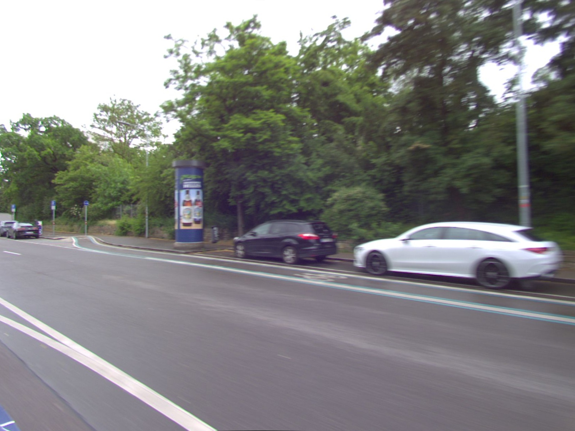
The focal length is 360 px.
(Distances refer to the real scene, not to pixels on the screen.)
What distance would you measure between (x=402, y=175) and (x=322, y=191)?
477cm

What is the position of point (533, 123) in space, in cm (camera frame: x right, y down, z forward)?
(894, -326, 1376)

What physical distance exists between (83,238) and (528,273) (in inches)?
1205

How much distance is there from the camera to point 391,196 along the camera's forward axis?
674 inches

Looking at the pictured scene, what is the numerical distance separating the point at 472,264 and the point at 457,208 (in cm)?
822

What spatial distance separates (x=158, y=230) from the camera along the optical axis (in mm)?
25848

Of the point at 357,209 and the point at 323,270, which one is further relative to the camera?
the point at 357,209

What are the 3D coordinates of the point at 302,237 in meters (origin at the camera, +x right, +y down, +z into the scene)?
(0.49, 0.71, 11.75)

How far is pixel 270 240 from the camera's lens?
41.1 feet

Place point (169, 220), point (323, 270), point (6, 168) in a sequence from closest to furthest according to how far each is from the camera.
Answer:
point (323, 270) < point (169, 220) < point (6, 168)

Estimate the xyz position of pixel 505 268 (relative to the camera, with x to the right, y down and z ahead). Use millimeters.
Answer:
(4602, 1092, 7972)

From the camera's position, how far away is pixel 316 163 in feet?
66.1

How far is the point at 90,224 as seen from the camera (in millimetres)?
35106

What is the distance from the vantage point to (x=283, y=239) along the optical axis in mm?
12260

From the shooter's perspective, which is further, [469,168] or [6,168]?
[6,168]

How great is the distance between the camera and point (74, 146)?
46983mm

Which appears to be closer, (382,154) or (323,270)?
(323,270)

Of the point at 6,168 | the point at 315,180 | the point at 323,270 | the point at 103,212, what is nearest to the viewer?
the point at 323,270

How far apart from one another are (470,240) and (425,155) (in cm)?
578

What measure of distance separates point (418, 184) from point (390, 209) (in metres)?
1.50

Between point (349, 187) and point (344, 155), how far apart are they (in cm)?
237

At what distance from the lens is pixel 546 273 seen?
7580mm

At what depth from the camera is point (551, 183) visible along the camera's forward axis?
1311cm
